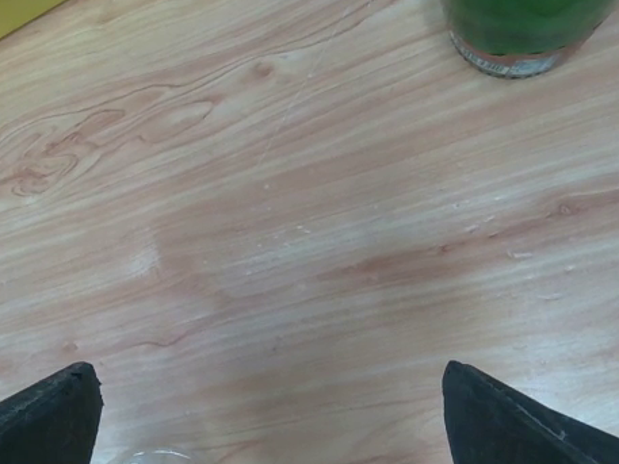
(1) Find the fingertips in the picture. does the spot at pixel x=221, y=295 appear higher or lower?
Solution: Higher.
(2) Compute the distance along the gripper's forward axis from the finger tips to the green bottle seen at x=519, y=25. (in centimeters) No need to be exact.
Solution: 12 cm.
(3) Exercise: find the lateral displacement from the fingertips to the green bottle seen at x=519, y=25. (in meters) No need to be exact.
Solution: Right 0.09 m.
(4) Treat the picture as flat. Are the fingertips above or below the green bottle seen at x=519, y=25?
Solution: Below.
